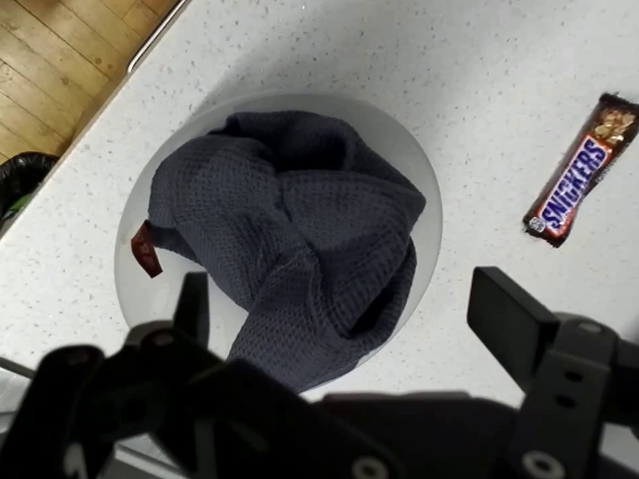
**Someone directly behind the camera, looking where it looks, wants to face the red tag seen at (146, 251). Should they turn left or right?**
Left

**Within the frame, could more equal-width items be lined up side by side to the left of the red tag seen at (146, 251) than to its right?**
No

